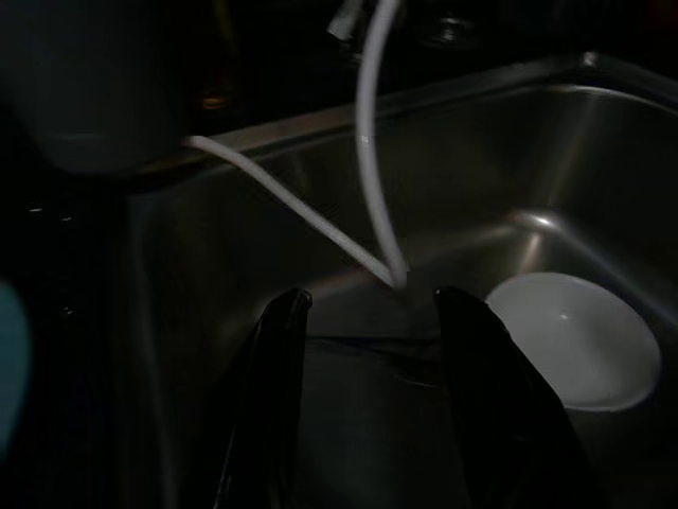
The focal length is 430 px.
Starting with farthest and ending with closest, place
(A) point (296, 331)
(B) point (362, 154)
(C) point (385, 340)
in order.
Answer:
1. (C) point (385, 340)
2. (B) point (362, 154)
3. (A) point (296, 331)

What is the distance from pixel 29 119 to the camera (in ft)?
0.927

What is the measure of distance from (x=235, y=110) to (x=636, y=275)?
1.502 feet

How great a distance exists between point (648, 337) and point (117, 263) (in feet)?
1.515

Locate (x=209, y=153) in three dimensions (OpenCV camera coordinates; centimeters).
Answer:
(-11.1, -8.5, 36.3)

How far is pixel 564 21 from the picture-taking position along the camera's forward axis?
0.472 m

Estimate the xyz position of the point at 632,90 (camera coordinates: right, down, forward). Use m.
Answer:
(0.301, -0.169, 0.441)

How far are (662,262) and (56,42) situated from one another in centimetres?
56.2

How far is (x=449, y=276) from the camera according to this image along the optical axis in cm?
51.5

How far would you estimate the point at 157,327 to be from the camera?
26.0 cm

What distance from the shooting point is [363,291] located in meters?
0.504

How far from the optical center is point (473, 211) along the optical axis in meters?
0.526

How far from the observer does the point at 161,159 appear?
0.332 meters

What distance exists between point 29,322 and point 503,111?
0.444 meters

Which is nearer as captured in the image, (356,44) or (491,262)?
(356,44)

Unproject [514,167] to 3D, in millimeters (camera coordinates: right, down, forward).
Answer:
(203, -103, 503)

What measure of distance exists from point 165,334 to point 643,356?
421mm

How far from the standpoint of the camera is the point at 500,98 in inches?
17.34

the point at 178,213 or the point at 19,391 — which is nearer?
the point at 19,391

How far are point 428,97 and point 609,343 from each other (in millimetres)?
304

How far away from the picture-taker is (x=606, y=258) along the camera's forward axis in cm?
50.0

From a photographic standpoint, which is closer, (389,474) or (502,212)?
(389,474)

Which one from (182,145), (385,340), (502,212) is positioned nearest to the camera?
(182,145)
